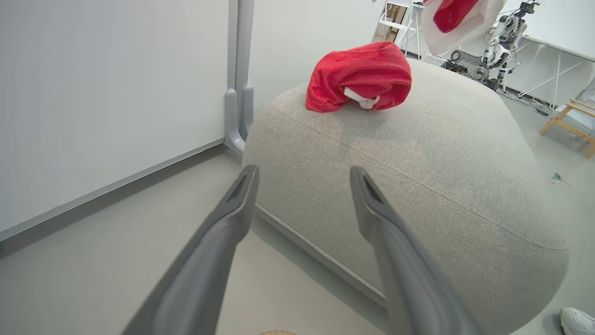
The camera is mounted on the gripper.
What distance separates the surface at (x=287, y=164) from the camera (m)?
That's 0.397 meters.
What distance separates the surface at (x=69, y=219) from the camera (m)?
That's 0.487 meters.
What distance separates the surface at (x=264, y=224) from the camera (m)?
That's 0.591 meters.
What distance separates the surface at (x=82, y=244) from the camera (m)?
That's 0.454 meters.
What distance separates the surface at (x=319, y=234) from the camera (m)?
That's 0.415 meters.
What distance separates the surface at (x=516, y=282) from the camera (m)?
That's 0.276 meters.
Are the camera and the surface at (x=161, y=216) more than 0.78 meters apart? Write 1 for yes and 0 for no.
0
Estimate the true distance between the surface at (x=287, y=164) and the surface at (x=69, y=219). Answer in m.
That's roughly 0.527 meters.
